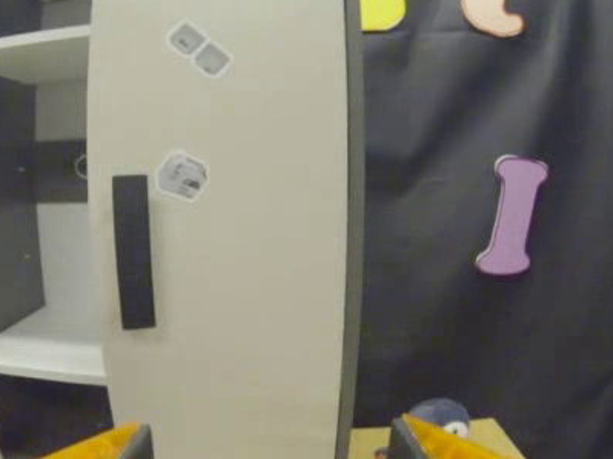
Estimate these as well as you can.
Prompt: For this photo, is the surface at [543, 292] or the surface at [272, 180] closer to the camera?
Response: The surface at [272, 180]

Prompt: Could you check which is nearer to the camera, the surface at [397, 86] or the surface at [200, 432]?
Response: The surface at [200, 432]

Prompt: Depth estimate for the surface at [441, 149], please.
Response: Approximately 1.068 m

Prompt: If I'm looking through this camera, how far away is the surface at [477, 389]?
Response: Approximately 1.135 m

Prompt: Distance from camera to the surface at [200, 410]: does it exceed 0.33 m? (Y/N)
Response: Y

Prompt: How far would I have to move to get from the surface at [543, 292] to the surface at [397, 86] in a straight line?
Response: Approximately 0.653 m

